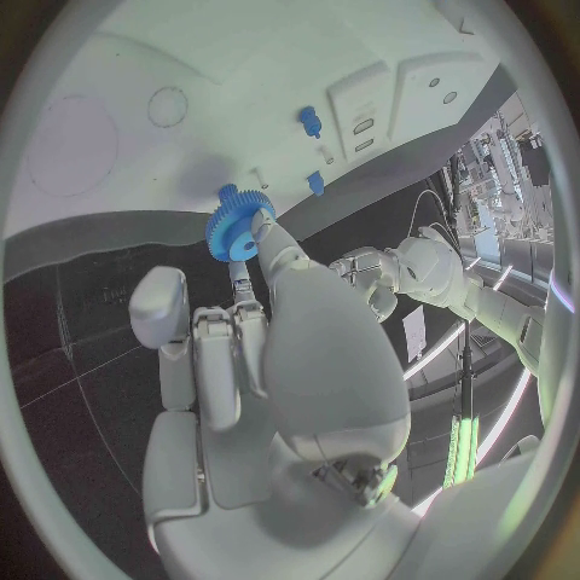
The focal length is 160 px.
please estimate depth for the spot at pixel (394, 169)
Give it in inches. 11.1 inches
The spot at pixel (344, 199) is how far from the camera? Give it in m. 0.388 meters
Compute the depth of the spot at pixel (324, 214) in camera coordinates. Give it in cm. 45.3 centimeters
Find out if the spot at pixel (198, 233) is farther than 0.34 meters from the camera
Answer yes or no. no
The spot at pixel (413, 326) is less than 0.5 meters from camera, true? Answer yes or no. no
